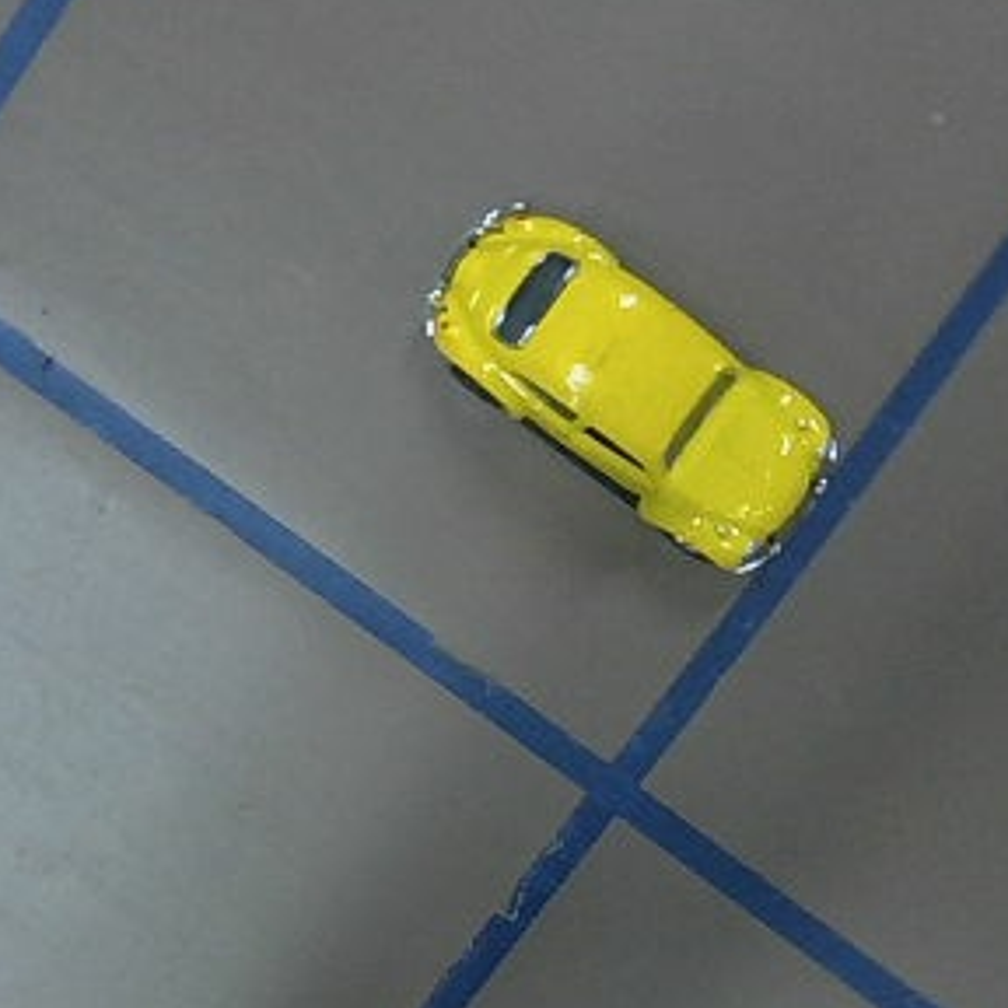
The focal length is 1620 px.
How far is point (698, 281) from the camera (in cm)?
43.1
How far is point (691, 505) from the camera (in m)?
0.412
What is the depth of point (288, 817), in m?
0.450
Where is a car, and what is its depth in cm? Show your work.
Location: (544, 323)
Edges: (456, 257), (802, 514)
Size in the image = sqrt((802 - 456)^2 + (514 - 257)^2) = 431 px
True size ≈ 11.1 cm
Distance = focal length * true size / size in the image = 1620 * 11.1 / 431 = 41.7 cm
